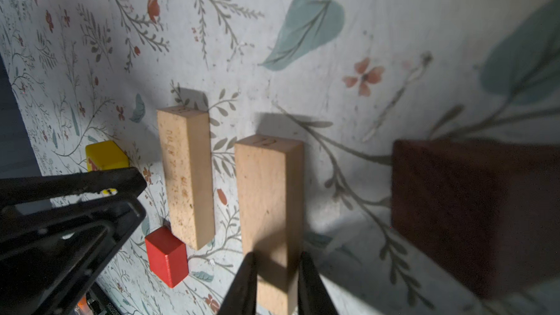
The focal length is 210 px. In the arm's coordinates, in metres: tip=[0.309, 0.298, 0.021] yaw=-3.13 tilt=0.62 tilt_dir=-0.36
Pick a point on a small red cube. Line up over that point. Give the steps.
Small red cube: pixel (166, 248)
Going straight down, the gripper lands at: (275, 264)
Gap right in the picture ≈ -0.094 m
Gap up in the picture ≈ -0.035 m (measured parallel to the ground, though from here the point appears above the landing spot)
Picture right, in the arm's axes = (cos(yaw), sin(yaw)) = (cos(-3.13), sin(-3.13)) = (-1.000, -0.012)
Picture up, in the arm's axes = (-sin(yaw), cos(yaw)) = (0.012, -1.000)
Move = gap right × picture right + gap up × picture up = -0.094 × (-1.000, -0.012) + (-0.035) × (0.012, -1.000) = (0.094, 0.036) m
Target = tip + move = (0.309, 0.298) + (0.094, 0.036) = (0.403, 0.334) m
Distance to move = √(0.094² + 0.036²) = 0.101 m
Lined up already (within 0.02 m)? 0.101 ≥ 0.02, so no
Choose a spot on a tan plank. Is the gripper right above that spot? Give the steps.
Tan plank: pixel (183, 123)
Going straight down, the gripper lands at: (275, 264)
Gap right in the picture ≈ -0.047 m
Gap up in the picture ≈ 0.056 m
Picture right, in the arm's axes = (cos(yaw), sin(yaw)) = (cos(-3.13), sin(-3.13)) = (-1.000, -0.012)
Picture up, in the arm's axes = (-sin(yaw), cos(yaw)) = (0.012, -1.000)
Move = gap right × picture right + gap up × picture up = -0.047 × (-1.000, -0.012) + 0.056 × (0.012, -1.000) = (0.048, -0.055) m
Target = tip + move = (0.309, 0.298) + (0.048, -0.055) = (0.357, 0.243) m
Distance to move = √(0.048² + (-0.055)²) = 0.073 m
Lined up (within 0.02 m)? 0.073 ≥ 0.02, so no
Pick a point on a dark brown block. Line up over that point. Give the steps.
Dark brown block: pixel (490, 208)
Going straight down, the gripper lands at: (275, 264)
Gap right in the picture ≈ 0.059 m
Gap up in the picture ≈ 0.050 m
Picture right, in the arm's axes = (cos(yaw), sin(yaw)) = (cos(-3.13), sin(-3.13)) = (-1.000, -0.012)
Picture up, in the arm's axes = (-sin(yaw), cos(yaw)) = (0.012, -1.000)
Move = gap right × picture right + gap up × picture up = 0.059 × (-1.000, -0.012) + 0.050 × (0.012, -1.000) = (-0.058, -0.051) m
Target = tip + move = (0.309, 0.298) + (-0.058, -0.051) = (0.251, 0.247) m
Distance to move = √((-0.058)² + (-0.051)²) = 0.077 m
Lined up already (within 0.02 m)? 0.077 ≥ 0.02, so no
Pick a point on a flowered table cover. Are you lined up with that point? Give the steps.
Flowered table cover: pixel (346, 55)
Going straight down, the gripper lands at: (275, 264)
Gap right in the picture ≈ 0.023 m
Gap up in the picture ≈ 0.081 m
Picture right, in the arm's axes = (cos(yaw), sin(yaw)) = (cos(-3.13), sin(-3.13)) = (-1.000, -0.012)
Picture up, in the arm's axes = (-sin(yaw), cos(yaw)) = (0.012, -1.000)
Move = gap right × picture right + gap up × picture up = 0.023 × (-1.000, -0.012) + 0.081 × (0.012, -1.000) = (-0.022, -0.081) m
Target = tip + move = (0.309, 0.298) + (-0.022, -0.081) = (0.287, 0.217) m
Distance to move = √((-0.022)² + (-0.081)²) = 0.084 m
Lined up (within 0.02 m)? 0.084 ≥ 0.02, so no
